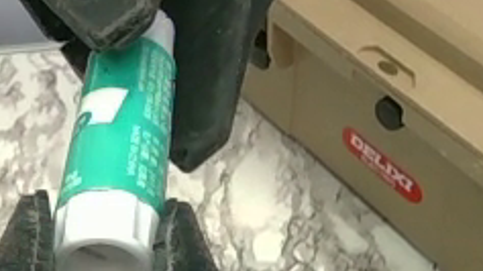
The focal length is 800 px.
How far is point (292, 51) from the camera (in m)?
0.59
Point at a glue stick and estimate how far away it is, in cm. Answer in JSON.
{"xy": [117, 164], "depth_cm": 13.7}
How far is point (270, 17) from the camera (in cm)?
56.1
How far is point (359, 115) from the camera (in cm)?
56.8
